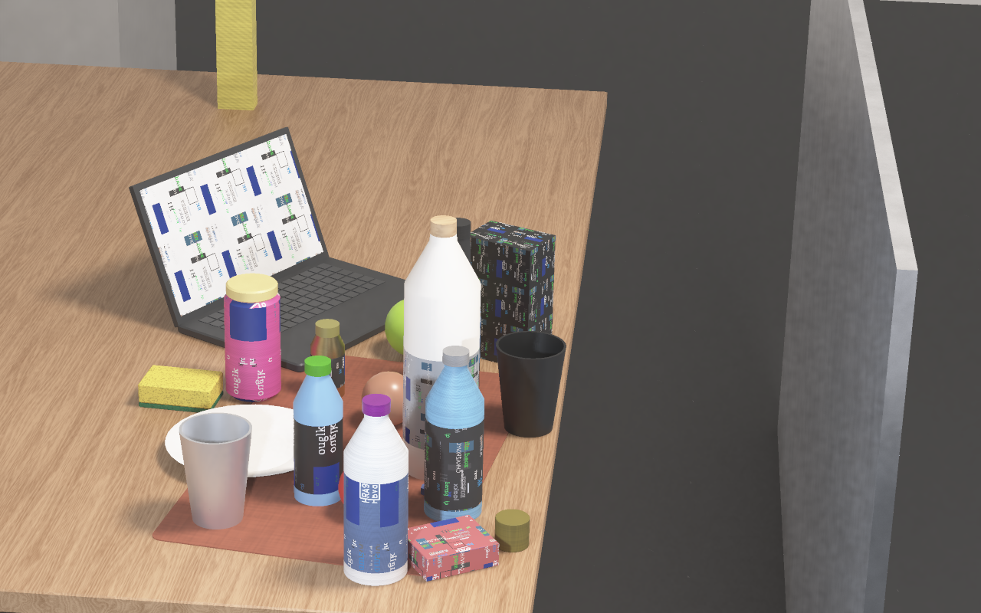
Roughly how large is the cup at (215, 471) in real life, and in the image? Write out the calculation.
Real size ≈ 13.0 cm
Edges: (215, 413), (215, 529)
Size in pixels = 529 − 413 = 116 px
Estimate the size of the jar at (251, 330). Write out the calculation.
Real size ≈ 16.0 cm
Edges: (251, 273), (253, 401)
Size in pixels = √((253 − 251)² + (401 − 273)²) = 128 px
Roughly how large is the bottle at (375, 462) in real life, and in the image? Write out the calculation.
Real size ≈ 21.1 cm
Edges: (375, 394), (375, 585)
Size in pixels = 585 − 394 = 191 px
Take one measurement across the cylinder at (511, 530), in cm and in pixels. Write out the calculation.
Real size ≈ 4.8 cm
Edges: (511, 509), (511, 552)
Size in pixels = 552 − 509 = 43 px
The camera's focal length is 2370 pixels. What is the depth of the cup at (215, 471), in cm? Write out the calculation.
Distance = focal length × real size ÷ size in pixels = 2370 × 13.0 ÷ 116 = 265.6 cm
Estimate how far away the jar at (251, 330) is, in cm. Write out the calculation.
Distance = focal length × real size ÷ size in pixels = 2370 × 16.0 ÷ 128 = 296.2 cm
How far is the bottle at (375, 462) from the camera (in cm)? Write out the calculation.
Distance = focal length × real size ÷ size in pixels = 2370 × 21.1 ÷ 191 = 261.8 cm
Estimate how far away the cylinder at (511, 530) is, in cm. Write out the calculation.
Distance = focal length × real size ÷ size in pixels = 2370 × 4.8 ÷ 43 = 264.6 cm
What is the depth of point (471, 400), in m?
2.626
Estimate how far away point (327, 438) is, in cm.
267.2
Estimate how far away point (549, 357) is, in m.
2.832
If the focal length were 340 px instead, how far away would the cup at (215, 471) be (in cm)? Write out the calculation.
Distance = focal length × real size ÷ size in pixels = 340 × 13.0 ÷ 116 = 38.1 cm
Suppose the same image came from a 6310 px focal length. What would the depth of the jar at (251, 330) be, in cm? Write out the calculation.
Distance = focal length × real size ÷ size in pixels = 6310 × 16.0 ÷ 128 = 788.8 cm
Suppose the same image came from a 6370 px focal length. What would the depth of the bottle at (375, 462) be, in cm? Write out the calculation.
Distance = focal length × real size ÷ size in pixels = 6370 × 21.1 ÷ 191 = 703.7 cm
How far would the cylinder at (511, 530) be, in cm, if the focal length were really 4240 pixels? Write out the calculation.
Distance = focal length × real size ÷ size in pixels = 4240 × 4.8 ÷ 43 = 473.3 cm
